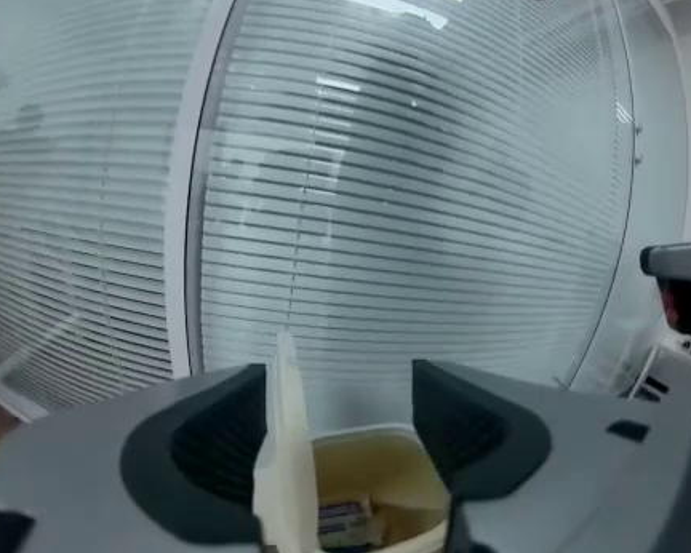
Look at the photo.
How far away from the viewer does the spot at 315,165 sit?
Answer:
30.3 centimetres
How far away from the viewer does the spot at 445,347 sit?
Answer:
44.5 centimetres
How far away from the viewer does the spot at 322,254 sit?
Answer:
34.0 centimetres
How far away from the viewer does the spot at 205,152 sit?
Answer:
25.8 centimetres
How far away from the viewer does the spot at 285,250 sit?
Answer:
32.9 centimetres
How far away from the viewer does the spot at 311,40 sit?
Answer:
24.6 centimetres
